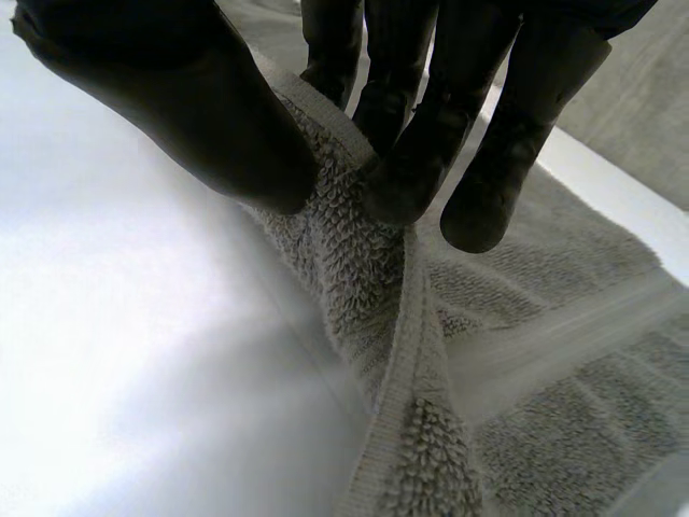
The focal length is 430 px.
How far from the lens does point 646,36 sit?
499mm

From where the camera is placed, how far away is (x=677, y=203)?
0.504 metres

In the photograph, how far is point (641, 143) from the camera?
52.3 cm

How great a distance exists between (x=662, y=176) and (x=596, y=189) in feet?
0.326

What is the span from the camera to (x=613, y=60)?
1.737 feet

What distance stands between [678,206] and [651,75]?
0.522ft

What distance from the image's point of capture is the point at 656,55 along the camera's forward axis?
0.495m

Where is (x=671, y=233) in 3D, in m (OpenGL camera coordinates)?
(0.359, 0.024, -0.456)

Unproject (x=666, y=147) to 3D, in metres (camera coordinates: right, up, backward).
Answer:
(0.391, 0.129, -0.503)

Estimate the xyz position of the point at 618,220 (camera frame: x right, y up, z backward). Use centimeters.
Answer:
(29.9, 3.7, -45.3)

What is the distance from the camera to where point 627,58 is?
0.517 m

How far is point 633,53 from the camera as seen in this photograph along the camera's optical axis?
0.511 m

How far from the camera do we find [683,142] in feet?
1.610

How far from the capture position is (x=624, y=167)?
1.774ft
